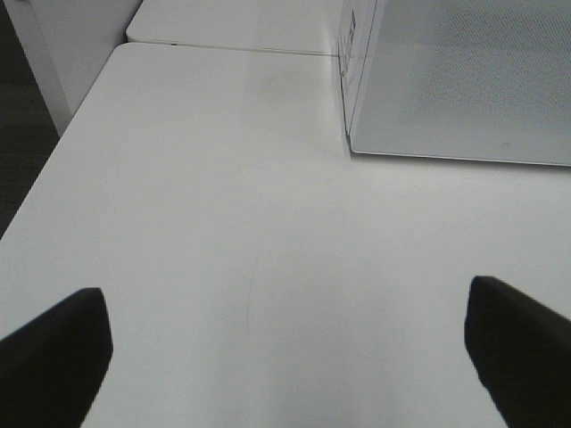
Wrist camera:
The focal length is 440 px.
Which has the larger depth value, the point at 234,310 or the point at 269,208? Answer: The point at 269,208
Which has the larger depth value, the point at 499,145 or the point at 342,352? Answer: The point at 499,145
How far does the camera sit from the point at 351,85 in mm? Answer: 533 mm
What is the true 3D distance from the point at 493,234 to the point at 499,145 in mm? Answer: 113 mm
How far back from the lens is the point at 493,234 in mm? Answer: 483 mm
how far between the point at 351,85 and the point at 234,310
Report lengths in mm. Answer: 300 mm
If I'm looking through this camera, how far away is the point at 556,106 in mm? Answer: 480 mm
